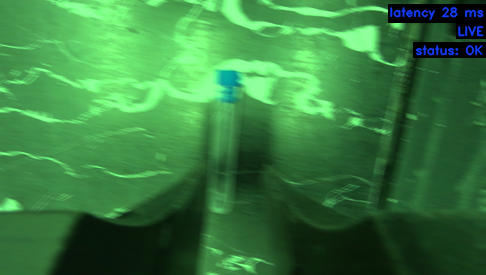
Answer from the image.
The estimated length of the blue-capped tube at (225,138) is 8.7 centimeters.
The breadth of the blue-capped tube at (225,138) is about 1.3 centimeters.
